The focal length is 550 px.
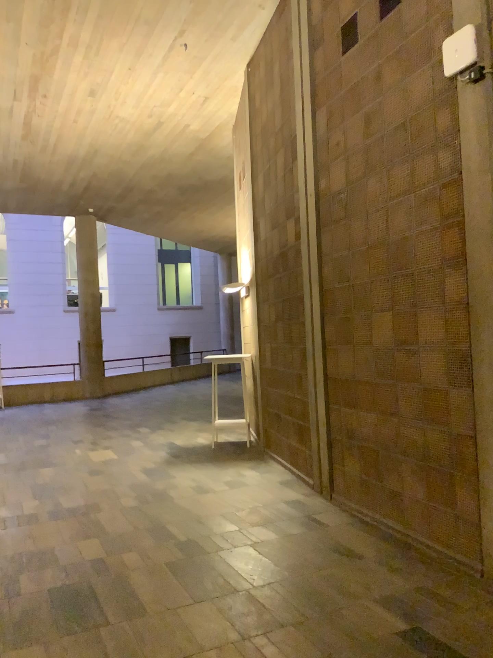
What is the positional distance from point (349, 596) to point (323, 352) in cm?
219

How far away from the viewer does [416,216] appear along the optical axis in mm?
3561

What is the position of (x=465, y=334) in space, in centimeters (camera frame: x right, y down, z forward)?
(129, 7, 322)

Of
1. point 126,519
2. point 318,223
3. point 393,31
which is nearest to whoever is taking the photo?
point 393,31

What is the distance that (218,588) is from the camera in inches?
122

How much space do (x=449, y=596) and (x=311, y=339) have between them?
2.48 m

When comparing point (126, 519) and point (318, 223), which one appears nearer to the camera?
point (126, 519)

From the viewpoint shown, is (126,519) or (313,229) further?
(313,229)

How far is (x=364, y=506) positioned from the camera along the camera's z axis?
419 cm

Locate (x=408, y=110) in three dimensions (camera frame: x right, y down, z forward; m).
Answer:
(1.07, -1.38, 3.58)

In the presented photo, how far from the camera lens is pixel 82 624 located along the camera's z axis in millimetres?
2768

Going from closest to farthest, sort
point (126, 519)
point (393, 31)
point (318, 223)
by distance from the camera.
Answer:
point (393, 31) < point (126, 519) < point (318, 223)

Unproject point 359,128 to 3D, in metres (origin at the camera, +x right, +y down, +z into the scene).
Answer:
(0.86, -1.46, 4.14)

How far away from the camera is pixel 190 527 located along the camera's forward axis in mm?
4090

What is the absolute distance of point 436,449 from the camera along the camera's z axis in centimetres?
345

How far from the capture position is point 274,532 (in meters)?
3.93

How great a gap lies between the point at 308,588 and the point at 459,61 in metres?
3.02

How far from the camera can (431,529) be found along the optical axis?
3.49m

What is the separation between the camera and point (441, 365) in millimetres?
3387

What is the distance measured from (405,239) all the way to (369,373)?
105 cm

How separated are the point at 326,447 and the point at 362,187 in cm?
220

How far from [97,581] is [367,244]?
2902 mm
